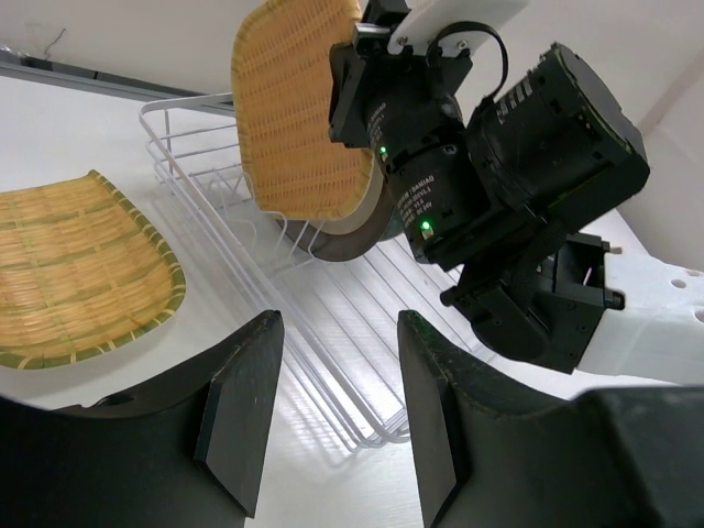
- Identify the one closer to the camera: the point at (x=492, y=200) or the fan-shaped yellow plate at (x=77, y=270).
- the point at (x=492, y=200)
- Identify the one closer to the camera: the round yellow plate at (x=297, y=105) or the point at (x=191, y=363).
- the point at (x=191, y=363)
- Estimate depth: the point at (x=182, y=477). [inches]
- about 2.6in
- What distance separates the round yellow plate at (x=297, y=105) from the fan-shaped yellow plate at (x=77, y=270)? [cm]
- about 26.3cm
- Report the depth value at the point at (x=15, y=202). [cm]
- about 41.5cm
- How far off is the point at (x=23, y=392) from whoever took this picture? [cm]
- about 34.3cm
